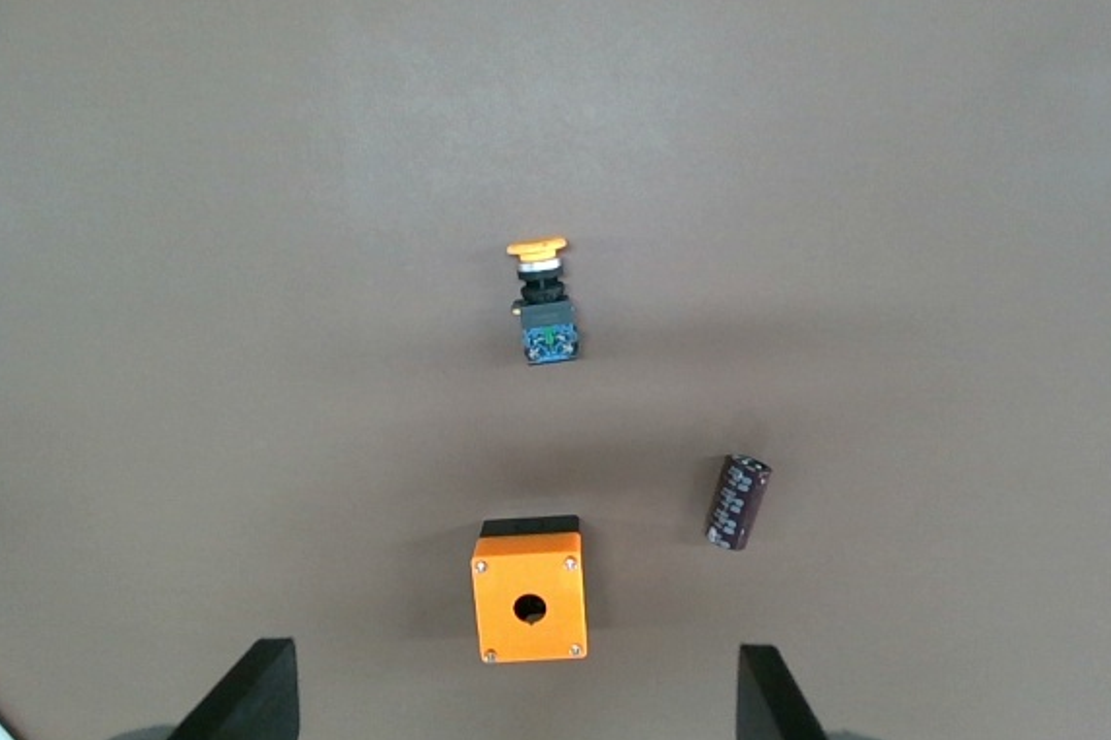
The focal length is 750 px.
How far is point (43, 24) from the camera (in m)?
0.466
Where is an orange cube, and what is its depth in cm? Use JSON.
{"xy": [529, 593], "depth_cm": 49.5}
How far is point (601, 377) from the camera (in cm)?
52.2
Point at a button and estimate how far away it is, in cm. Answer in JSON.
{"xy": [540, 300], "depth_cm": 48.9}
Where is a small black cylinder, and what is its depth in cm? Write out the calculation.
Location: (735, 500)
Edge pixels: (721, 545), (750, 457)
Apparent size = sqrt((750 - 721)**2 + (545 - 457)**2) = 93 px
True size ~ 6.5 cm
Depth = focal length * true size / apparent size = 750 * 6.5 / 93 = 52.4 cm
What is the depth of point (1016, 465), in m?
0.537
